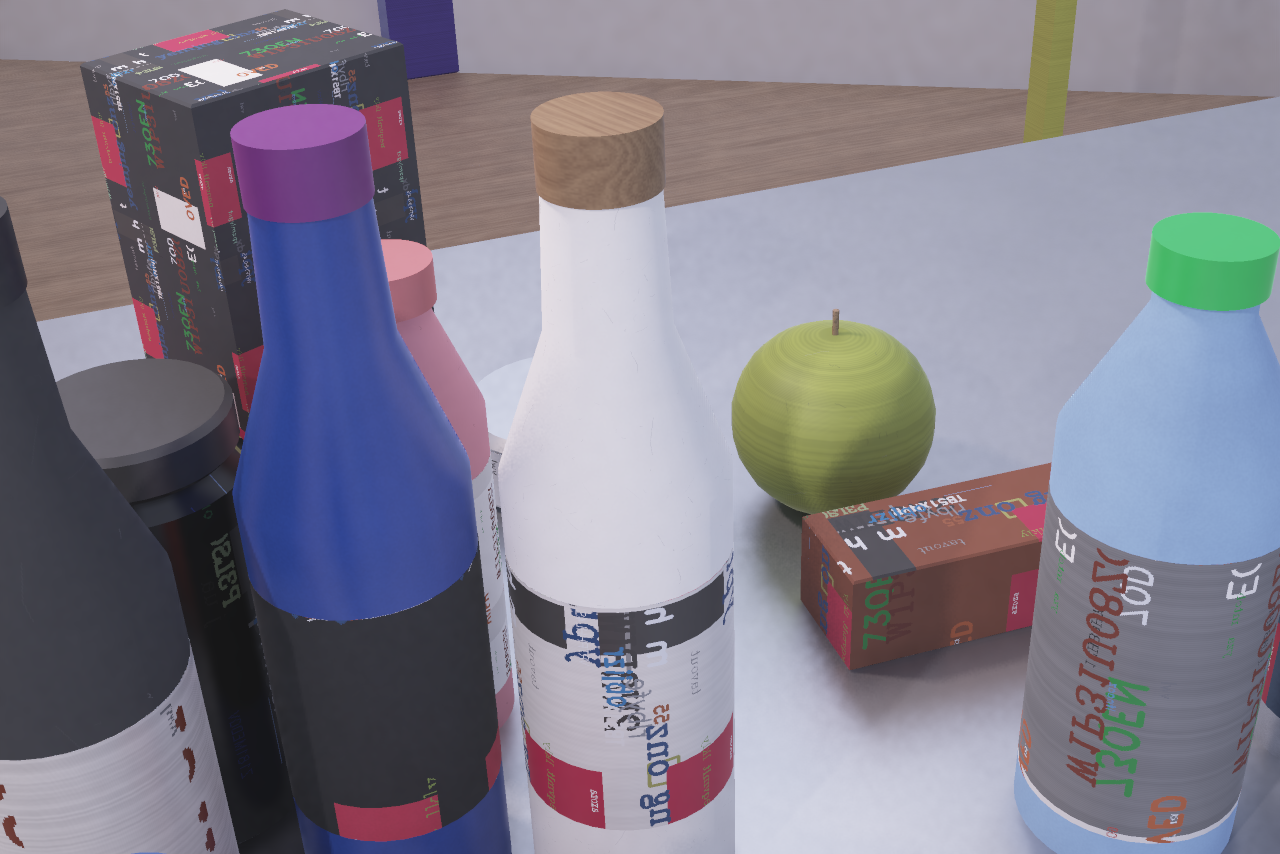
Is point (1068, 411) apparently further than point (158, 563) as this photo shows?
Yes

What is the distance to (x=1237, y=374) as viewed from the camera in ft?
1.246

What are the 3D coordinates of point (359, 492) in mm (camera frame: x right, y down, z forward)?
(-67, 16, 366)

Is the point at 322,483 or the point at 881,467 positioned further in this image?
the point at 881,467

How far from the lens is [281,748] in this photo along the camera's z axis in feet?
1.528

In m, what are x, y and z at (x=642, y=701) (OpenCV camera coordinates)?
(0.001, 0.070, 0.395)

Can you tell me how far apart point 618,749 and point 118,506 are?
0.142m

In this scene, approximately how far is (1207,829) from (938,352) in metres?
0.325

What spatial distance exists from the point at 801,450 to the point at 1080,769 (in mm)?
176

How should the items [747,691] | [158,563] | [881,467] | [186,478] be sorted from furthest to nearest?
1. [881,467]
2. [747,691]
3. [186,478]
4. [158,563]

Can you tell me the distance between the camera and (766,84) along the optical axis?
341.2 centimetres

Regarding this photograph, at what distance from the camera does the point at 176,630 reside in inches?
14.15

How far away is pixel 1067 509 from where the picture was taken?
41.0 cm

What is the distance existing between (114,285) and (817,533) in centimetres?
230.8

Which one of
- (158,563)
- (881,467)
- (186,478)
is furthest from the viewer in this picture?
(881,467)

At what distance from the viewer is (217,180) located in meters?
0.443

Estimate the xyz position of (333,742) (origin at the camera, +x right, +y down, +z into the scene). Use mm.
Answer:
(-80, 82, 401)

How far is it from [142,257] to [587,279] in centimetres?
20.1

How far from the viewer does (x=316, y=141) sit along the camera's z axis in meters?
0.337

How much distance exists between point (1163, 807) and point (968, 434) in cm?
25.4

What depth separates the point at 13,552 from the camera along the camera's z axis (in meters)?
0.325

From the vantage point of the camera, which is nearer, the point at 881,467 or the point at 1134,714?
the point at 1134,714

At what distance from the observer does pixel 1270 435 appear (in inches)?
15.09
